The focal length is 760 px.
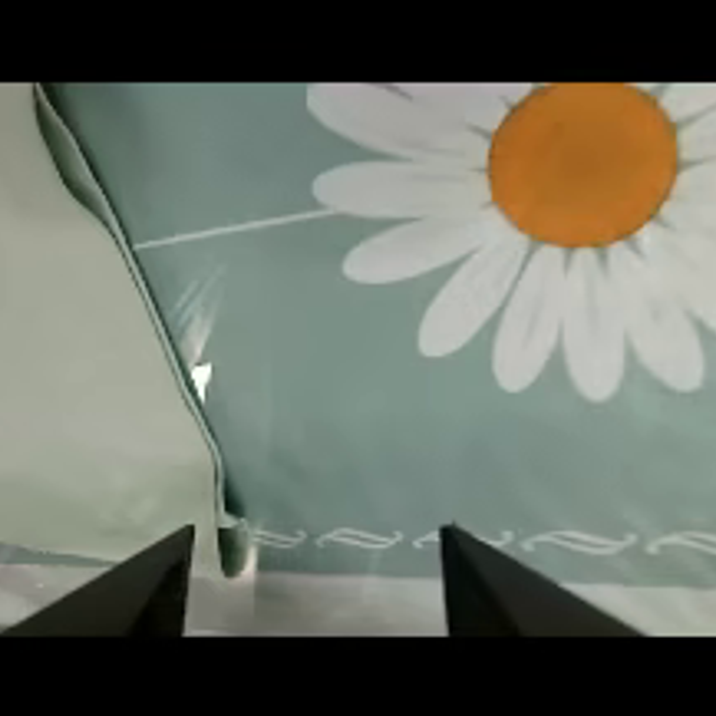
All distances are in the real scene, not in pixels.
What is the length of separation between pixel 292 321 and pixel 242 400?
39 millimetres

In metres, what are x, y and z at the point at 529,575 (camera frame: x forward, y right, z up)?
(0.159, 0.036, -0.046)

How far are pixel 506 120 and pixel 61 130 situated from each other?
0.116 m

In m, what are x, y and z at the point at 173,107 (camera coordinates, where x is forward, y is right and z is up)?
(0.193, -0.047, 0.064)

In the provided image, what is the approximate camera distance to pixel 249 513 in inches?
11.19

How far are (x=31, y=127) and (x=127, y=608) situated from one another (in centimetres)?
13.5

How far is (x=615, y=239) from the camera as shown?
0.188 metres

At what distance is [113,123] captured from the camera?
7.86 inches

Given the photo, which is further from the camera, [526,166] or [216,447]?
[216,447]

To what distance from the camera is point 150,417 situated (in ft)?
0.860

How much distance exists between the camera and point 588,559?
25.7 centimetres

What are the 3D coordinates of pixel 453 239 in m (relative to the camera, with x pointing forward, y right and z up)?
(0.198, 0.024, 0.030)

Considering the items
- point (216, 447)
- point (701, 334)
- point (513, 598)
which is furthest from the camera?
point (216, 447)

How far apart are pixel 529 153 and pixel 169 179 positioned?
9.4 centimetres

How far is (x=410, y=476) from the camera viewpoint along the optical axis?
253mm

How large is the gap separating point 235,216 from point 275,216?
0.012 meters

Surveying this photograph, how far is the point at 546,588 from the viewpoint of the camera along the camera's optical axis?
15.2 cm

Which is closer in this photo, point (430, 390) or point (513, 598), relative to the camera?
point (513, 598)

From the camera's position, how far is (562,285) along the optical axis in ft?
0.652

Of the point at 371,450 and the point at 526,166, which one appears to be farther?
the point at 371,450

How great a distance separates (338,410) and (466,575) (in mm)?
85

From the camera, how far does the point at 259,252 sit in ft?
0.700

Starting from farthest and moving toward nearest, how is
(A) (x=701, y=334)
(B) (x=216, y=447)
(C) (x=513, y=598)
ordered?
(B) (x=216, y=447) > (A) (x=701, y=334) > (C) (x=513, y=598)
